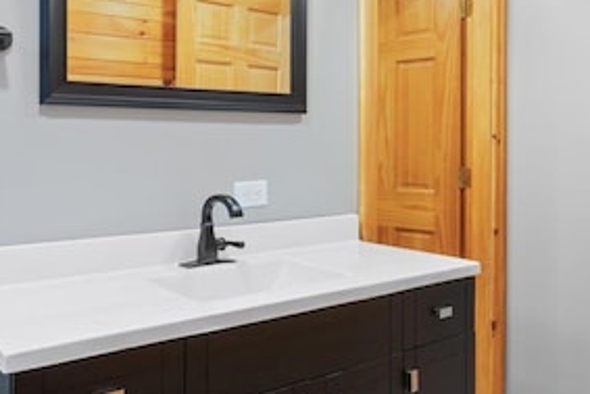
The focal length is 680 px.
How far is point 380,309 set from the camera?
1.69 m

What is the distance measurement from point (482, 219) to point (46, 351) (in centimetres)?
231

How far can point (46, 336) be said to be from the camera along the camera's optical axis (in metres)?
1.16

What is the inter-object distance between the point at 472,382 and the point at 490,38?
163 cm

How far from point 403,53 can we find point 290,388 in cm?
220

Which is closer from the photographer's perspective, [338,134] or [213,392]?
[213,392]

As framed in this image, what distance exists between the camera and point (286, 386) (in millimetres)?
1471

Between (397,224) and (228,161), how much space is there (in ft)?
4.85

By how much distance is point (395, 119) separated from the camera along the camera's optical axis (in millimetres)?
3334

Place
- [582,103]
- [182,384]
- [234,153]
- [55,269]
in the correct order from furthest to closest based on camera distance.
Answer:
[582,103], [234,153], [55,269], [182,384]

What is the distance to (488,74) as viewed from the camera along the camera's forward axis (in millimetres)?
3033

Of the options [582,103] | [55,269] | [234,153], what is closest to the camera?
[55,269]

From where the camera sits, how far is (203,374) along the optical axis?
132cm

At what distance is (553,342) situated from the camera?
2893mm

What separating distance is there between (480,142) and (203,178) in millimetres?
1517

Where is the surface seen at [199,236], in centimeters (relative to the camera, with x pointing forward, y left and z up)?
(192, 27, -11)

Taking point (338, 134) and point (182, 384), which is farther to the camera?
point (338, 134)

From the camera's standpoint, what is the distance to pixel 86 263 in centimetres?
172

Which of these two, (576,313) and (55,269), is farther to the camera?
(576,313)

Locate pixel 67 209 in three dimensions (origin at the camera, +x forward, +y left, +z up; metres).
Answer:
(1.72, 0.58, -0.03)

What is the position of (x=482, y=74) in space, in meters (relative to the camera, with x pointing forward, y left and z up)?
(3.05, -0.80, 0.52)

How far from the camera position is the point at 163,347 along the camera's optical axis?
1.26 m

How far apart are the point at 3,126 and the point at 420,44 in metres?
2.12
